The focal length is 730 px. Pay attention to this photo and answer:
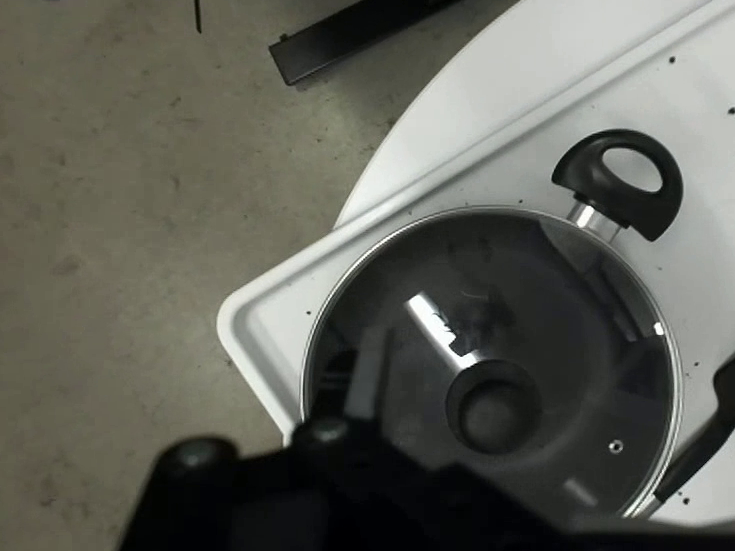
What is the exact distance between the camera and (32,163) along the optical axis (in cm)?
146.6

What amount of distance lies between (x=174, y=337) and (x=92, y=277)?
190mm

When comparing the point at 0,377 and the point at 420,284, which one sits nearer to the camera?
the point at 420,284

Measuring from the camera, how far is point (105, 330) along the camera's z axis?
150.0 cm

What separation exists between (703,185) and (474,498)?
1.730ft

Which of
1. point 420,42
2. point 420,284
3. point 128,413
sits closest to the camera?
point 420,284

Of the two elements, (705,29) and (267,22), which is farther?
(267,22)

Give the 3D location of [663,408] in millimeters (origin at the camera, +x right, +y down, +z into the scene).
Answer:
(193, 87, 458)

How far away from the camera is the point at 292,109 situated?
1408 mm

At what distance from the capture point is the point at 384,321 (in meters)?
0.522

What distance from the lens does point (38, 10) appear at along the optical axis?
1426 mm

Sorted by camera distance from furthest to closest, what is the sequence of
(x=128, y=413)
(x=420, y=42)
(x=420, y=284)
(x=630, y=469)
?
(x=128, y=413) > (x=420, y=42) > (x=420, y=284) > (x=630, y=469)

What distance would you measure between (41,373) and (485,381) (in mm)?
1243

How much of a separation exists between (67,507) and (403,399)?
125.1 cm

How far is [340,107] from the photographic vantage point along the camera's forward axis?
1.396 m

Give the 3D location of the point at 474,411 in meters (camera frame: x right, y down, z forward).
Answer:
(0.074, 0.094, 0.502)

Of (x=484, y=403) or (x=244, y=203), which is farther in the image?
(x=244, y=203)

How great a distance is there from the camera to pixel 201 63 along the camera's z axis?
55.55 inches

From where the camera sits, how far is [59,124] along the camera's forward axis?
1452 millimetres

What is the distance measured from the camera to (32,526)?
1.558m

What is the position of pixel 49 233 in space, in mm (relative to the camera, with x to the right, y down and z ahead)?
(-596, -80, 1482)

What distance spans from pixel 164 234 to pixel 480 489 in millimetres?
1431

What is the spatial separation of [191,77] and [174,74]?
0.103 ft
